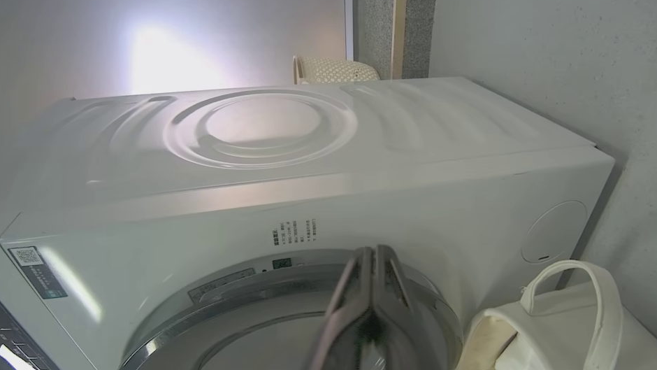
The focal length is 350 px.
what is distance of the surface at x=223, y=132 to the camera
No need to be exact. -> 47 cm
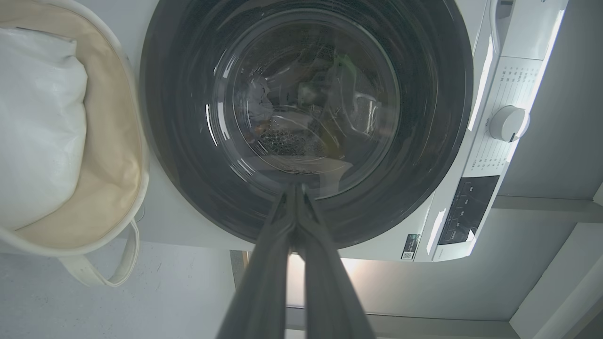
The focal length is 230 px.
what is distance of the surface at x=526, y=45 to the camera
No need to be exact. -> 25 cm
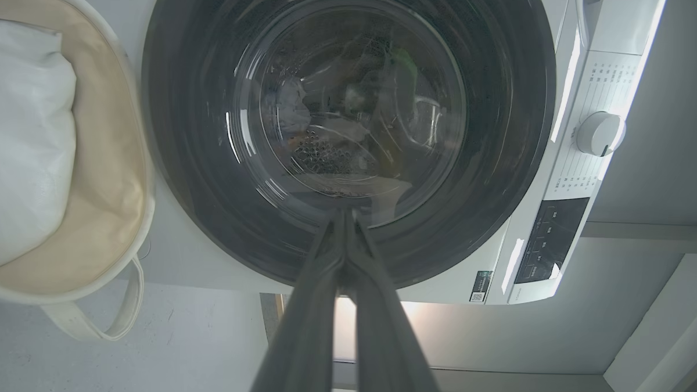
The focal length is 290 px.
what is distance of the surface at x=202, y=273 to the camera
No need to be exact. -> 38 cm
